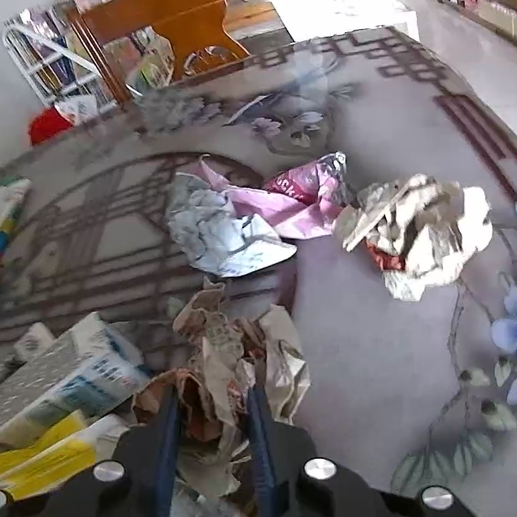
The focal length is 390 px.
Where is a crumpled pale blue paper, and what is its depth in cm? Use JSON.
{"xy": [224, 234], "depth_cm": 25.3}
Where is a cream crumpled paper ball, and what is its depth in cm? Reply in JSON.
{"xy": [423, 234], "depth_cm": 17.7}
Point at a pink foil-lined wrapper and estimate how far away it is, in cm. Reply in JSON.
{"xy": [306, 196], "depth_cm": 25.8}
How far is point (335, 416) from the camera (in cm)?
20.0
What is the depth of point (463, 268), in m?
0.215
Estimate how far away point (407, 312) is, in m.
0.216
